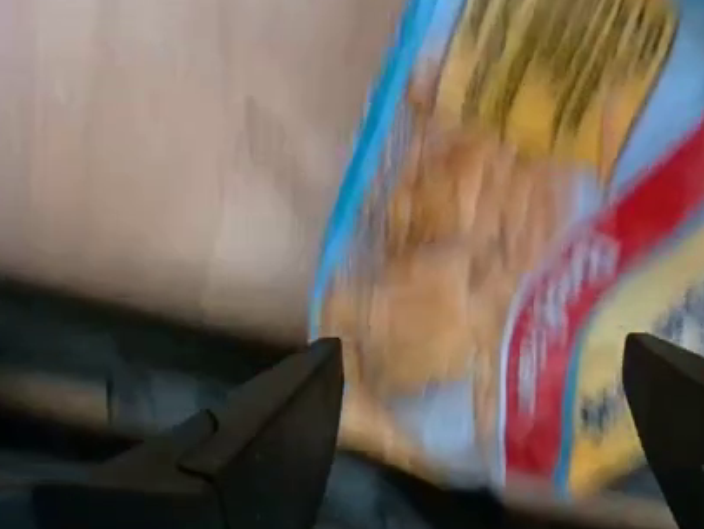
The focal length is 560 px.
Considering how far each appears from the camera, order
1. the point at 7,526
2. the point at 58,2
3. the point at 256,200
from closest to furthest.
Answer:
the point at 7,526 < the point at 58,2 < the point at 256,200

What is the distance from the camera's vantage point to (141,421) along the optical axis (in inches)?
7.13

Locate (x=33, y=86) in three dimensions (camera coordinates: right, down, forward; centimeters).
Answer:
(-7.4, -4.2, 14.2)

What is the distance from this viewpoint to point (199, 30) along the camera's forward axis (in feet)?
0.433

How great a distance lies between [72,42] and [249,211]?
0.056 metres

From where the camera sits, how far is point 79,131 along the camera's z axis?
14.8 centimetres

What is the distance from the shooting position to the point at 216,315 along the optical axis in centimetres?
18.1

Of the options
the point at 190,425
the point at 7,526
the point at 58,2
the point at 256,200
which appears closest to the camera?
the point at 7,526

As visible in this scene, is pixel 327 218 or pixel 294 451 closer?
pixel 294 451

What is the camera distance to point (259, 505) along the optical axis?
0.071 meters

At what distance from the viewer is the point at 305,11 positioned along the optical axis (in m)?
0.128

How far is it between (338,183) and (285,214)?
0.018 metres

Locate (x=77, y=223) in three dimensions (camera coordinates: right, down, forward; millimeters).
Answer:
(-74, -11, 164)

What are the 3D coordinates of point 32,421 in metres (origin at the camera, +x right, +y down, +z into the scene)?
(-0.096, 0.048, 0.185)

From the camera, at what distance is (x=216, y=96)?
141 millimetres

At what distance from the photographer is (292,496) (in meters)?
0.081

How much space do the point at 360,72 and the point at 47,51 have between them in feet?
0.234

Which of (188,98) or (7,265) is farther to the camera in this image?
(7,265)

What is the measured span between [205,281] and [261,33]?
0.075 meters

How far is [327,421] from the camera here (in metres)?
0.095

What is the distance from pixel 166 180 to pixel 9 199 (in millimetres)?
42

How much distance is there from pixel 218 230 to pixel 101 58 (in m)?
0.050

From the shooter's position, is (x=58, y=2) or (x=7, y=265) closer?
(x=58, y=2)
